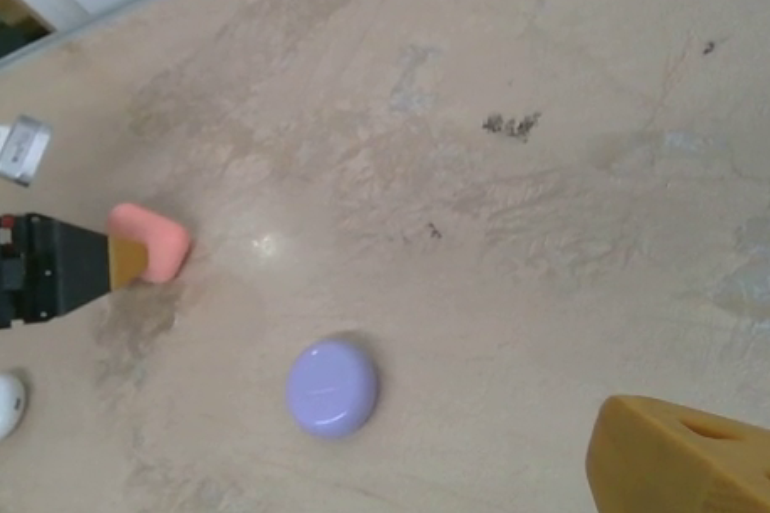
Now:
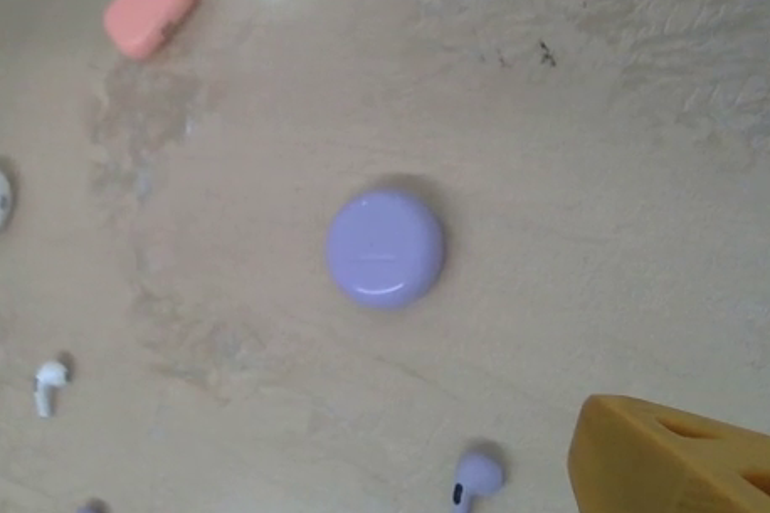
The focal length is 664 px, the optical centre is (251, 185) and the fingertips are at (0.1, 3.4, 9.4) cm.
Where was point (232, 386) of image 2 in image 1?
out of view
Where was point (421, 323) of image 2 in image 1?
[366, 447]
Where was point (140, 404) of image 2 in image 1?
out of view
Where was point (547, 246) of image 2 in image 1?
[452, 369]
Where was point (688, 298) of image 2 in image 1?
[556, 390]
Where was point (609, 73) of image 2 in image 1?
[477, 237]
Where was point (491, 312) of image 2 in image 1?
[418, 429]
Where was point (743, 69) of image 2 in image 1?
[561, 223]
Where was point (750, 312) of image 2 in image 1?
[598, 392]
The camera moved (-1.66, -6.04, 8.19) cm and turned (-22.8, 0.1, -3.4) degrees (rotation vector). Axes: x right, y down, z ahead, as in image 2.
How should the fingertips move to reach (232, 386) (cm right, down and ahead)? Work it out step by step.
In image 1: out of view, so can't triangulate
Depth by eye ≈ 31.3 cm
Right of the camera = (x - centre x) * depth / focal length = (232 - 251) * 31.3 / 664 = -0.9 cm
Down from the camera = (y - centre y) * depth / focal length = (386 - 185) * 31.3 / 664 = 9.5 cm
Offset = (right, down, depth) - fingertips = (-0.9, 9.5, 31.3) - (0.1, 3.4, 9.4) = (-1.0, 6.1, 21.9) cm
Is that point where the fingertips would close? no
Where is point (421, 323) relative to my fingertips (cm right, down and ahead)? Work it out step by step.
In image 1: (366, 447)
Lens distortion: small
With the camera's turn undone = (366, 447) rotated by (22.8, -0.1, 3.4) degrees = (350, 176)
Disparity in y = 176 - 323 = -147 px
Pixels from centre = 176 - 185 = -9 px
Depth = (focal length * move down - pixels from centre * move ahead) / disparity = (664 * (-6.04) - (-9) * 8.19) / (-147) = (-4010.56 - (-73.71)) / (-147) = -3936.85 / (-147) = 26.8 cm
Right of the camera = (x - centre x) * depth / focal length = (421 - 251) * 26.8 / 664 = 6.9 cm
Down from the camera = (y - centre y) * depth / focal length = (323 - 185) * 26.8 / 664 = 5.6 cm
Offset = (right, down, depth) - fingertips = (6.9, 5.6, 26.8) - (0.1, 3.4, 9.4) = (6.8, 2.2, 17.4) cm
Is that point where the fingertips would close? no
